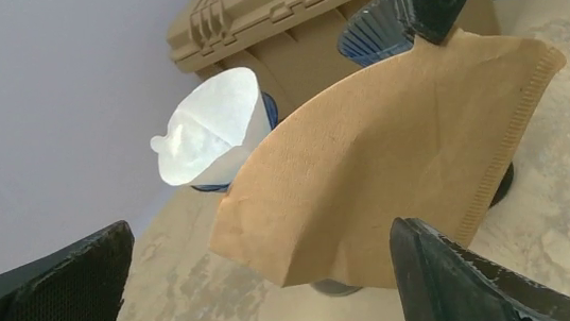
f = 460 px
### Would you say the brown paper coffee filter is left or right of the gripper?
For the brown paper coffee filter, it's right.

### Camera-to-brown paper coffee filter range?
It's roughly 6.6 in from the lens.

